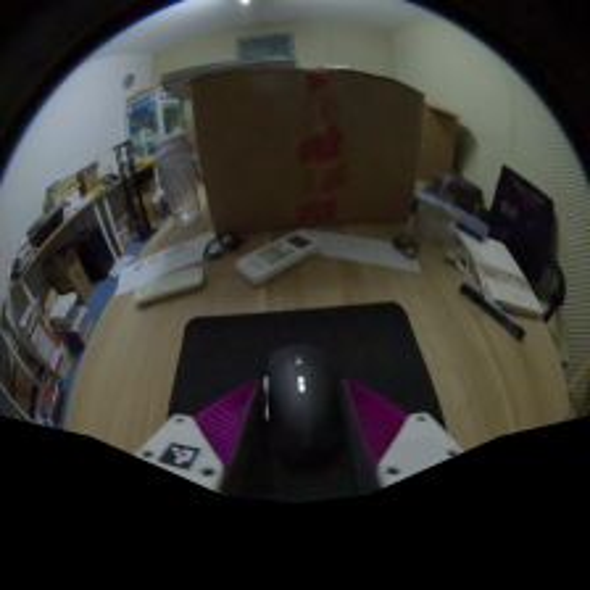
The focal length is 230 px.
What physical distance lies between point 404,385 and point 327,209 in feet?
1.072

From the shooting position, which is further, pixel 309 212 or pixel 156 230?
pixel 156 230

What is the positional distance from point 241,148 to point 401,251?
31.3cm

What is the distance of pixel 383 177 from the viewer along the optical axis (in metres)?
0.370

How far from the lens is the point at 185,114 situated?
2.372 m

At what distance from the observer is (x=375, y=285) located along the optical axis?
11.99 inches

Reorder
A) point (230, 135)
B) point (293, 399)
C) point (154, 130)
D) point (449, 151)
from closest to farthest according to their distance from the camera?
point (293, 399)
point (230, 135)
point (449, 151)
point (154, 130)

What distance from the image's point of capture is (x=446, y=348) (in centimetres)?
22.1

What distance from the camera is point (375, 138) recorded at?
1.022 ft

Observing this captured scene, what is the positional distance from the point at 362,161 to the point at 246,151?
0.647 feet

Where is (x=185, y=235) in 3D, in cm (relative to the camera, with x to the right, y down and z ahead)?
(-23.1, -12.4, 43.6)

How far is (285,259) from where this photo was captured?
0.322 m

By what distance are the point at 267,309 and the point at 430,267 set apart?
27.2 cm

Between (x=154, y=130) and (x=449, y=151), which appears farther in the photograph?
(x=154, y=130)

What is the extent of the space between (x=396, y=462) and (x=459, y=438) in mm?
166

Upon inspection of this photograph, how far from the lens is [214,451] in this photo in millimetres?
71

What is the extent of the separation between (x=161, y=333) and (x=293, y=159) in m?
0.322

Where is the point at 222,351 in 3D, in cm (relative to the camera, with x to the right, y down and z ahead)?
(-7.5, 5.9, 22.6)

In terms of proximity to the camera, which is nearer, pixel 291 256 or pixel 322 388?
pixel 322 388

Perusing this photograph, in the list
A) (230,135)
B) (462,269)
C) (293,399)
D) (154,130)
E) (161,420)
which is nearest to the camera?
(293,399)

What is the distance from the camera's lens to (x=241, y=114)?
0.851 feet

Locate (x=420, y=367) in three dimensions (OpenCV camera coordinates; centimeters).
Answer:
(12.7, 7.4, 20.1)

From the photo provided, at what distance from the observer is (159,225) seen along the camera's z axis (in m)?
2.239
